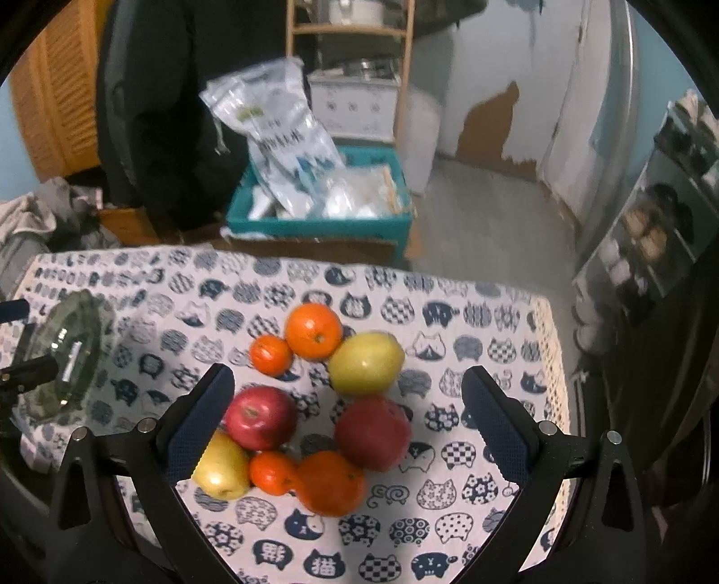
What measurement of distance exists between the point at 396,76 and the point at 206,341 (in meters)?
0.754

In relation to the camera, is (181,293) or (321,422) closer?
(321,422)

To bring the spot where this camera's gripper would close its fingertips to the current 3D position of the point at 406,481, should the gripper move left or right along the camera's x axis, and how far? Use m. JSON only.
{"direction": "right", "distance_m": 0.059}

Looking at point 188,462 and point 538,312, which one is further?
point 538,312

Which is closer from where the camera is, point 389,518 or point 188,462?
point 188,462

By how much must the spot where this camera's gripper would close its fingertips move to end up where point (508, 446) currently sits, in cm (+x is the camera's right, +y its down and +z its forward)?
(4.9, 1.2, -6.3)

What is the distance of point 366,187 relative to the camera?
0.500m

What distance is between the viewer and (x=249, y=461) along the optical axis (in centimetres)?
21.8

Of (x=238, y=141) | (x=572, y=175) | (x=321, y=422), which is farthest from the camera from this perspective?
(x=572, y=175)

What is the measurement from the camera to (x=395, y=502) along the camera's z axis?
21.9 cm

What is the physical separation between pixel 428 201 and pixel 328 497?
116.1cm

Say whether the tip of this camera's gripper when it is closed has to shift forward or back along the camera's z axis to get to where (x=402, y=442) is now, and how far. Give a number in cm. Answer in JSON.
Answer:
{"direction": "forward", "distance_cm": 8.3}

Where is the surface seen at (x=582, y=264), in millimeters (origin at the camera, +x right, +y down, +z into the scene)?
(1105, -124, 953)

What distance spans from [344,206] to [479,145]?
4.209 feet

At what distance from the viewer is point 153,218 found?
769 mm

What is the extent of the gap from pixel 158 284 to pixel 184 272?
0.152ft

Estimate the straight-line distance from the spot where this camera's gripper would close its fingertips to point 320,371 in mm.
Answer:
195

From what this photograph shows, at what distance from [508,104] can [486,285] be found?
1381 millimetres

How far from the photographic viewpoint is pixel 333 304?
35.1 centimetres

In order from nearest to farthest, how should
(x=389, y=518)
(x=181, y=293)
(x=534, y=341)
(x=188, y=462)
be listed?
(x=188, y=462), (x=389, y=518), (x=534, y=341), (x=181, y=293)

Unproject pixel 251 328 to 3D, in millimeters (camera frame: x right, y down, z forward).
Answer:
(-121, 48, 336)

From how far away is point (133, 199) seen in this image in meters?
0.580

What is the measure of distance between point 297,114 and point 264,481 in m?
0.639

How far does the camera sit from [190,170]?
58.1cm

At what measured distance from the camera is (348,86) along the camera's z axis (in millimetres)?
524

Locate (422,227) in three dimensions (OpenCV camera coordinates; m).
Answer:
(0.289, -0.245, 1.026)

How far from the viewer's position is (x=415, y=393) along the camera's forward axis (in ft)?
0.971
